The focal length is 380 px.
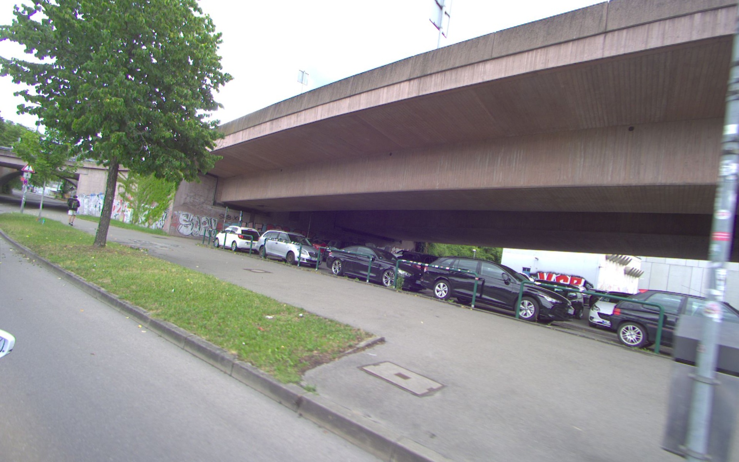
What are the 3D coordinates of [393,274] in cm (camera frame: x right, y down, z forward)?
(78, 114, 1355)

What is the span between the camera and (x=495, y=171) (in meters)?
15.4

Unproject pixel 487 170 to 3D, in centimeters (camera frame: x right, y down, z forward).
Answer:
(478, -280, 1562)

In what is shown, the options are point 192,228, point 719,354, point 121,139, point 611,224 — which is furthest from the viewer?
point 192,228

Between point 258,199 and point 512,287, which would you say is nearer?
point 512,287

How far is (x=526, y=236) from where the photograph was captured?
2772 centimetres

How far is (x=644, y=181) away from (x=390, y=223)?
23032 millimetres

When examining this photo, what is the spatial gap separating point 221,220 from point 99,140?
75.4 feet

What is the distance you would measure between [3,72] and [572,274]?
163 feet

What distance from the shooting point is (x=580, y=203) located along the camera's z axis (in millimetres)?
15457

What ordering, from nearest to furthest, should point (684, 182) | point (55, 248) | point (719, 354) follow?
point (719, 354) → point (55, 248) → point (684, 182)

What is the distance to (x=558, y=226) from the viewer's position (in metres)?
23.9

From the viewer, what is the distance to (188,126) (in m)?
10.6

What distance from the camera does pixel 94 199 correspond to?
40588 mm

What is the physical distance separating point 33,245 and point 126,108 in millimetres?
5006

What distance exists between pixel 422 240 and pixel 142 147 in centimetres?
3524

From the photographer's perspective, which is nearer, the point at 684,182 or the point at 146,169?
the point at 146,169

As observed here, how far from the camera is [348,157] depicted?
21.2 metres

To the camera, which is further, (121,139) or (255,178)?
(255,178)

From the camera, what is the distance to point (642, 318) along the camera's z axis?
8571 millimetres

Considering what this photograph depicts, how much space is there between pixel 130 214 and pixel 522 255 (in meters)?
45.5

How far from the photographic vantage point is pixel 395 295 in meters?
11.2

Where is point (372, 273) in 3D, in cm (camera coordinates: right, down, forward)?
(4, 115, 1422)
